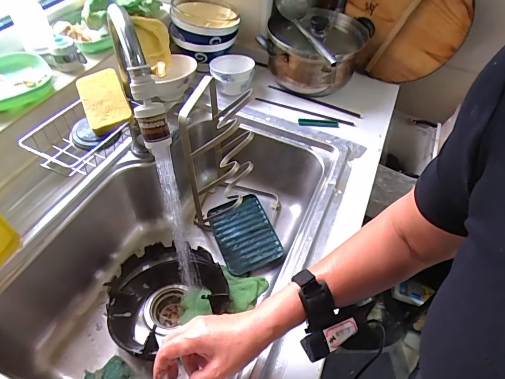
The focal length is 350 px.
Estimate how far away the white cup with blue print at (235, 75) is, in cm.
86.2
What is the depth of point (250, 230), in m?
0.80
